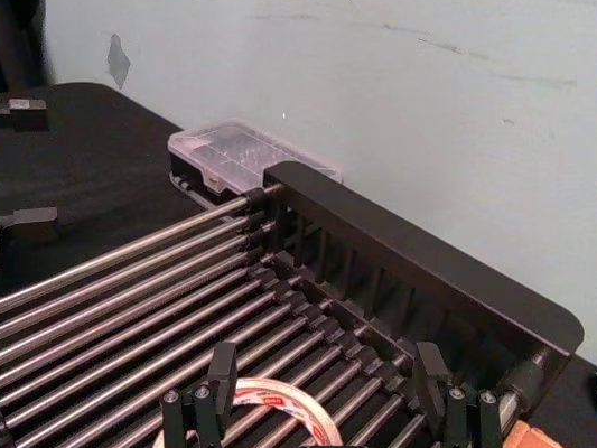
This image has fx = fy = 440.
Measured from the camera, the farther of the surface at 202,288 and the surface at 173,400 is the surface at 202,288.
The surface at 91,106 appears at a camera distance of 62.1 centimeters.
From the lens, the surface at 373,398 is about 26.2 centimeters away.
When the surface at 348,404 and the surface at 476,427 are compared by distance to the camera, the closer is the surface at 476,427.
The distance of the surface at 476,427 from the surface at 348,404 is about 11.1 centimeters.
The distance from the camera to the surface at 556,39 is 24.6 centimeters.
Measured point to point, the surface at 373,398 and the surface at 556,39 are 23.4 centimeters apart.
